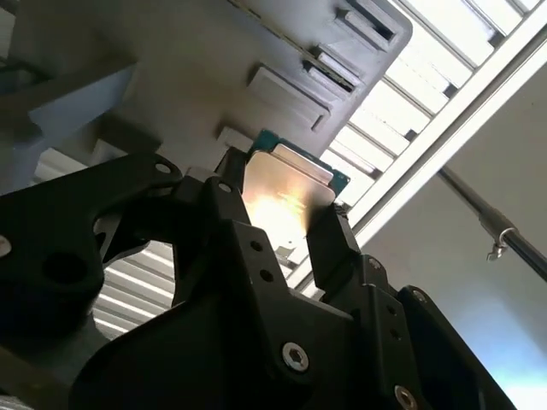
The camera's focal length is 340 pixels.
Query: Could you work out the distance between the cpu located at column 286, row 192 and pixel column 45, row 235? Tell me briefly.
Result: Just about 89mm.
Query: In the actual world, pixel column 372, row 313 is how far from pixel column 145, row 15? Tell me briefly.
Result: Best guess: 219mm.
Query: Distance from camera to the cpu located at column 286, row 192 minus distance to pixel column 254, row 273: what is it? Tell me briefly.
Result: Approximately 63mm.
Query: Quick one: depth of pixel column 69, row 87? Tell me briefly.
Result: That's 151mm.
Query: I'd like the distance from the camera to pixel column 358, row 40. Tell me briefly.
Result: Its depth is about 217mm.
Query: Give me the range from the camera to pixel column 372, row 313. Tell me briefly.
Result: I'd estimate 87mm.
